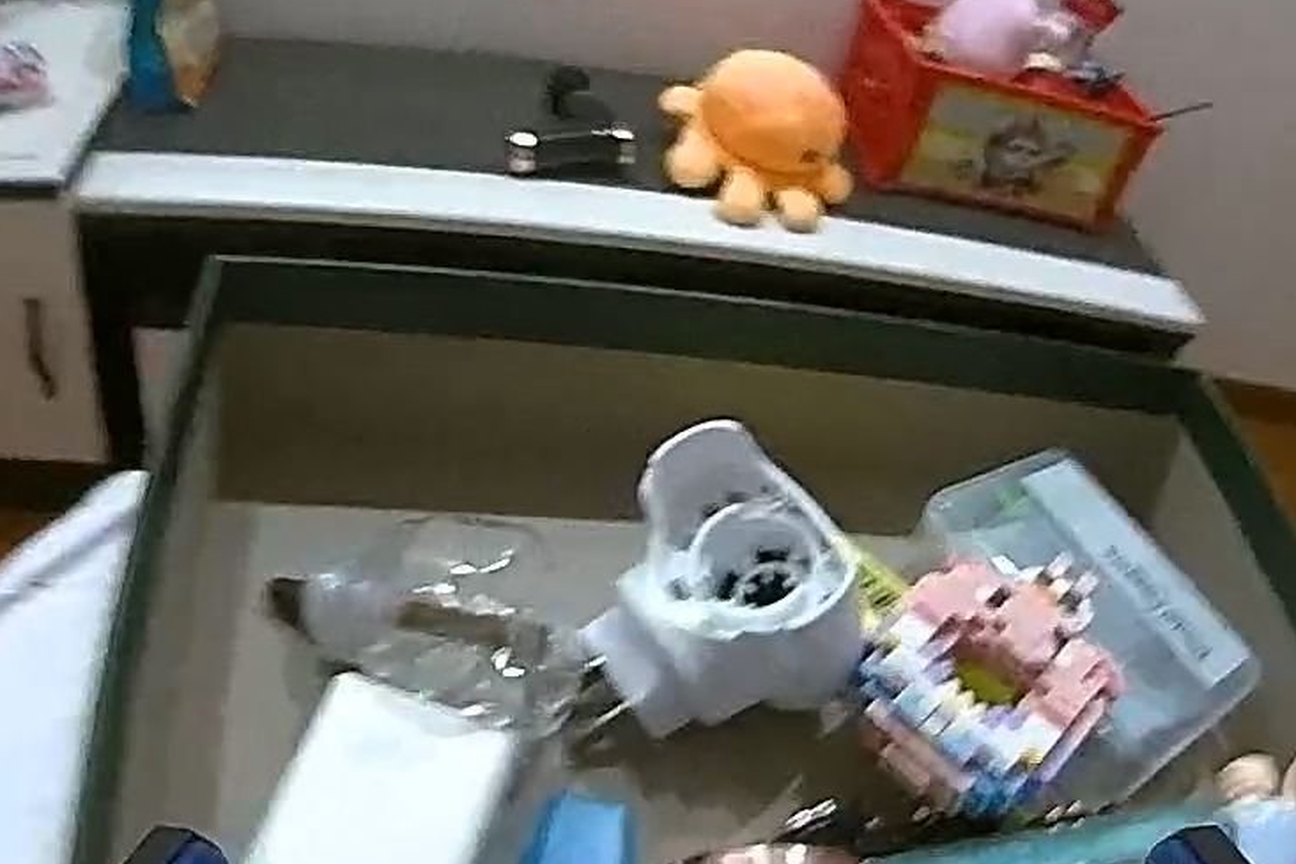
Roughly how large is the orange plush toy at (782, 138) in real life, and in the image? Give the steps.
Actual size: about 16.8 cm
Edge pixels: (671, 146), (844, 135)
Size in the image = sqrt((844 - 671)^2 + (146 - 135)^2) = 173 px
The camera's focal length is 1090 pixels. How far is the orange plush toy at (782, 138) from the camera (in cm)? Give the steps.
Depth = focal length * actual size / size in the image = 1090 * 16.8 / 173 = 105.8 cm
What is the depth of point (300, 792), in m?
0.187
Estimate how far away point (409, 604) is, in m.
0.221
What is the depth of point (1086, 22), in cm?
119.3
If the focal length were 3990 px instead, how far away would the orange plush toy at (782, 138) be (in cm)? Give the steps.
Depth = focal length * actual size / size in the image = 3990 * 16.8 / 173 = 387.5 cm
